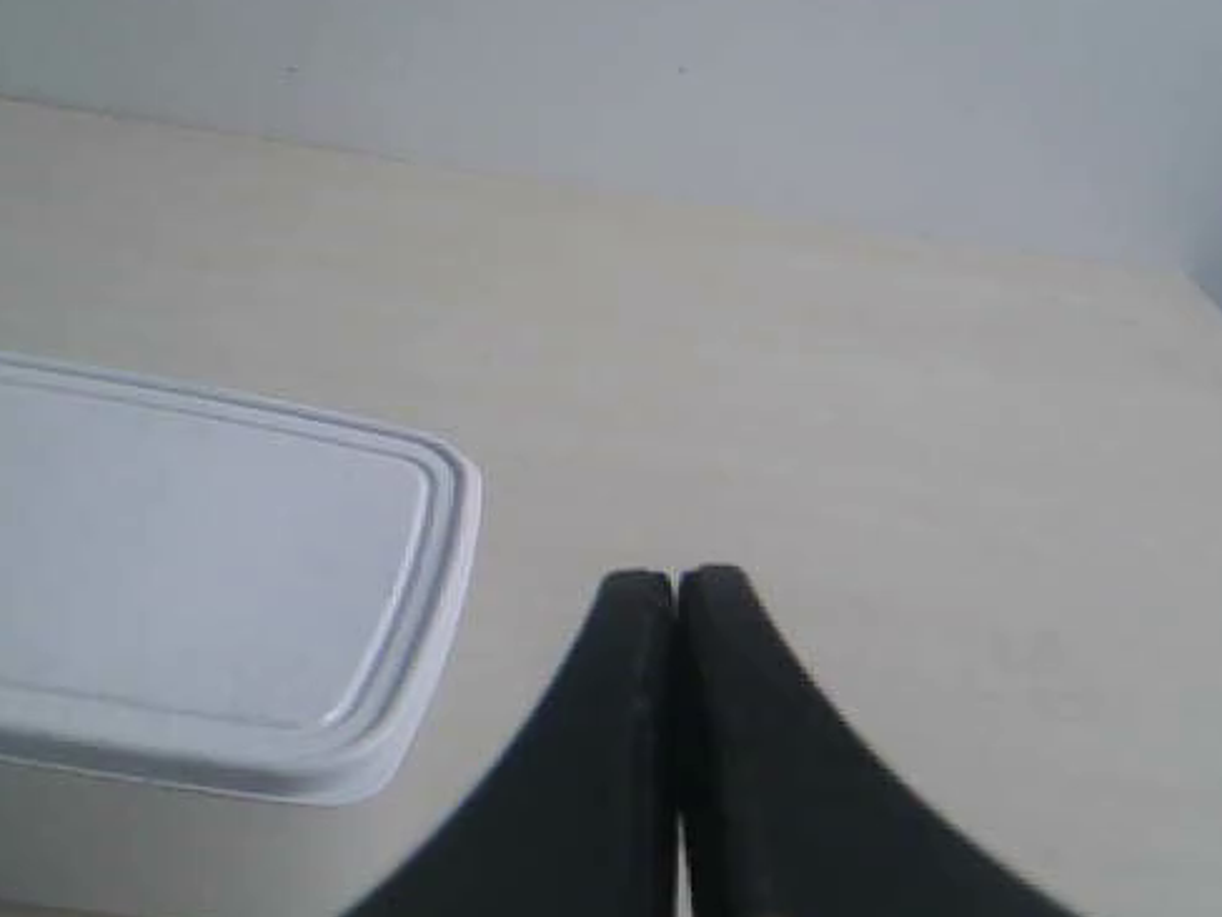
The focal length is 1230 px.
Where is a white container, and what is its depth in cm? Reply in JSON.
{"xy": [136, 620], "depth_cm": 28.7}
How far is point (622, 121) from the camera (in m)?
0.70
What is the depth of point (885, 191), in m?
0.73
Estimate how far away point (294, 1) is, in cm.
66.1
